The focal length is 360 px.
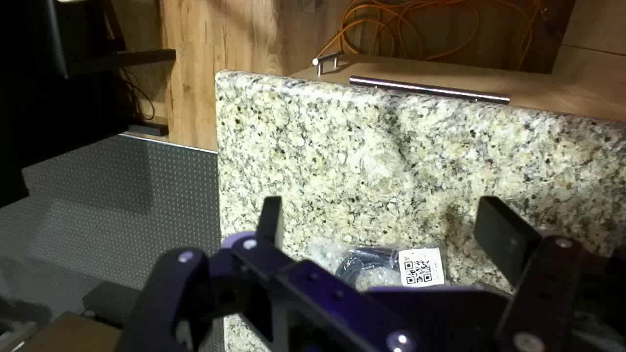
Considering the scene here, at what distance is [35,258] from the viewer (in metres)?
2.177

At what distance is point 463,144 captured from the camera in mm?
404

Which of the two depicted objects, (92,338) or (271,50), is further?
(92,338)

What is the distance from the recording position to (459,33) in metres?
1.096

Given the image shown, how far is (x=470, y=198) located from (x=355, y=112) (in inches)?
6.69

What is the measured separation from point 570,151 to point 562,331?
0.379m

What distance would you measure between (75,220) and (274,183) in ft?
6.278

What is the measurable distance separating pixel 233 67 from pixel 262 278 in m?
1.357

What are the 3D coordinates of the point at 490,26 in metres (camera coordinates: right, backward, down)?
(0.518, -1.064, -0.446)

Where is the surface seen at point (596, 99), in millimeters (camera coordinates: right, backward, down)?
(387, -494, -107)

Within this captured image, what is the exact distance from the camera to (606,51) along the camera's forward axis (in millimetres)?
637

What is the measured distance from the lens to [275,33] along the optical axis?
1.266 metres

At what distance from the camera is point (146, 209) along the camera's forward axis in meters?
1.755

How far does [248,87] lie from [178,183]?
1316mm

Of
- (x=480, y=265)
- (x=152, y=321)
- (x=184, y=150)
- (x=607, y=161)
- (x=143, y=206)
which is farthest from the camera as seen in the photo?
(x=143, y=206)

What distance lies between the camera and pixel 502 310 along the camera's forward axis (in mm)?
89

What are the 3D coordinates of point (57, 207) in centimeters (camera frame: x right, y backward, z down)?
(-139.0, -193.3, 16.6)

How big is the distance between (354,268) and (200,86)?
116.5 cm

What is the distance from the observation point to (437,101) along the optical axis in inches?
15.63

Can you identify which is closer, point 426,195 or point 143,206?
point 426,195

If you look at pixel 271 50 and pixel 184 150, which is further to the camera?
pixel 184 150

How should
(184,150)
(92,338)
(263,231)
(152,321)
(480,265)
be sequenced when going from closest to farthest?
(152,321) → (263,231) → (480,265) → (184,150) → (92,338)

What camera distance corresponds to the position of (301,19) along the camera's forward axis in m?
1.231
